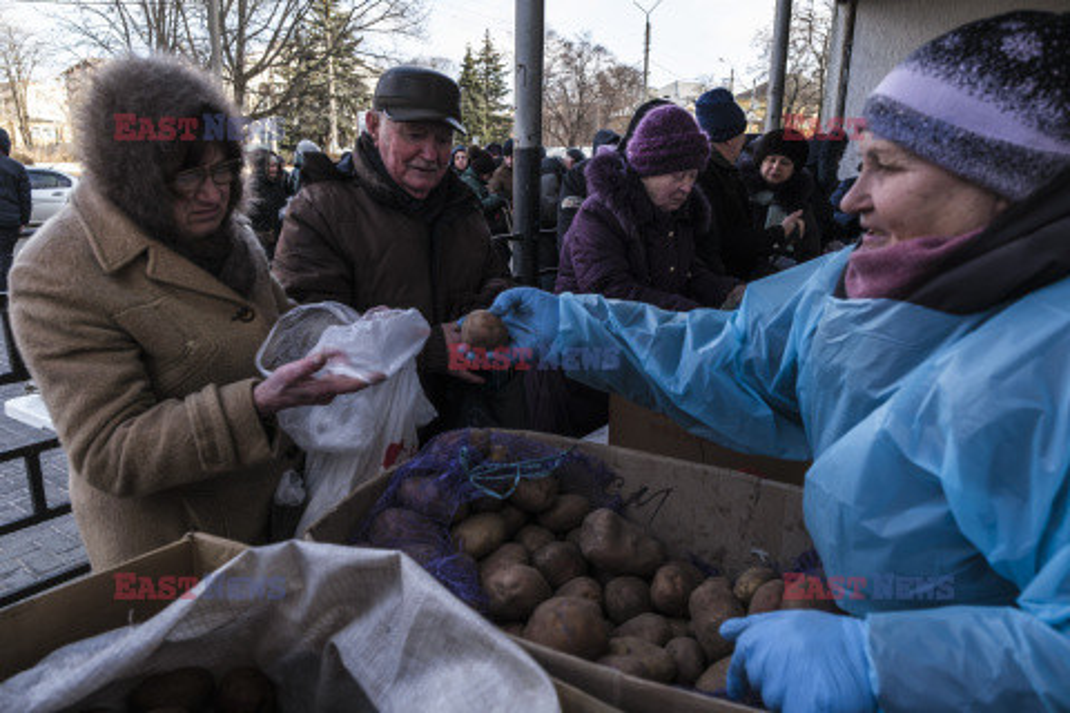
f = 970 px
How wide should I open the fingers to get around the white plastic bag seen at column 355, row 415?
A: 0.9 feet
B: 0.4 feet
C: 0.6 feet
A
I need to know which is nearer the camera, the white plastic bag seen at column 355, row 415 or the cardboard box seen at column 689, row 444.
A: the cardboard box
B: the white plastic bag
B
